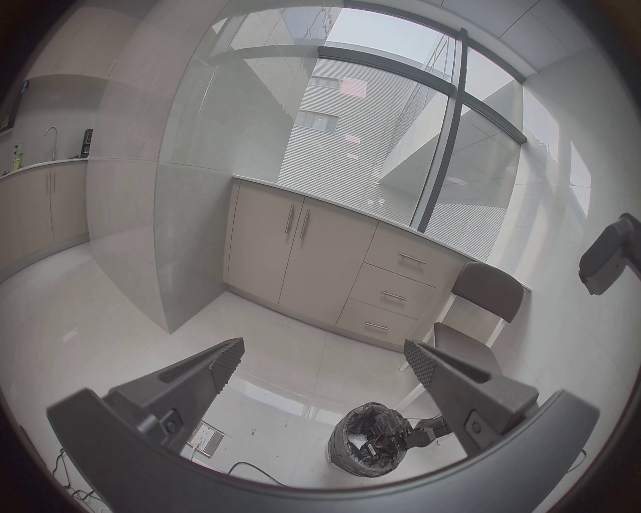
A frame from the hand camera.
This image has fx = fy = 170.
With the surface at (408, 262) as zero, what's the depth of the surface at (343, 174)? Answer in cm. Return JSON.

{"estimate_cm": 42.5}

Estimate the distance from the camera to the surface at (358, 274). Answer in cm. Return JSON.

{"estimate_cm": 88.3}

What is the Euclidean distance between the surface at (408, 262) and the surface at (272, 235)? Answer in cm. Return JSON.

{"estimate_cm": 72.3}

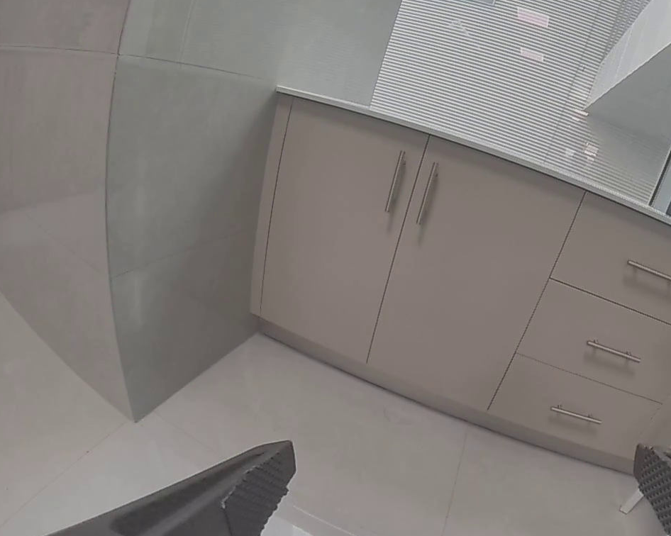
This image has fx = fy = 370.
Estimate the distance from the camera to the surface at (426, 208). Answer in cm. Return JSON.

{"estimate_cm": 83.7}

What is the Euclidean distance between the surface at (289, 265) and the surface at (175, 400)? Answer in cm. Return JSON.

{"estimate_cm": 48.7}

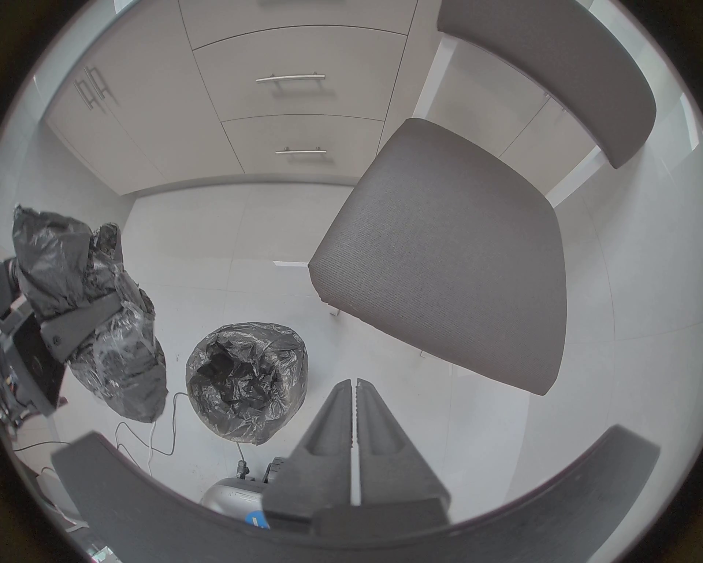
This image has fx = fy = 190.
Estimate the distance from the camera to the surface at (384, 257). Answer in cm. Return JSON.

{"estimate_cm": 17.4}

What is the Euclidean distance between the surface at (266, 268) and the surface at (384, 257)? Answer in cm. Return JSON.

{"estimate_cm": 54.3}

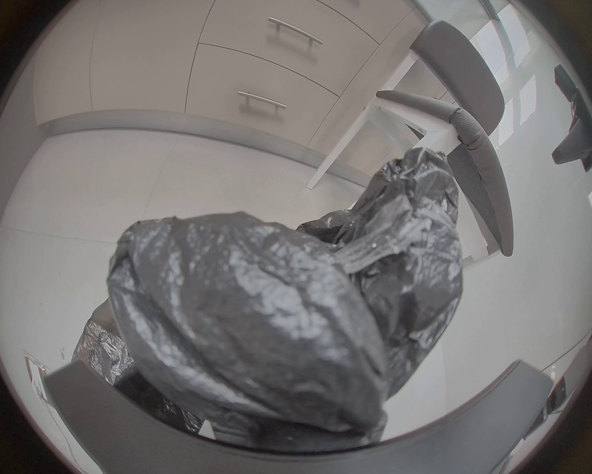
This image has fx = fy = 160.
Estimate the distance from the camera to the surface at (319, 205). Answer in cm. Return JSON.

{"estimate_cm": 61.9}

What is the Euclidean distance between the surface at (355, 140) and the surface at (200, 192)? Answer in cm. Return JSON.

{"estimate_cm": 61.0}

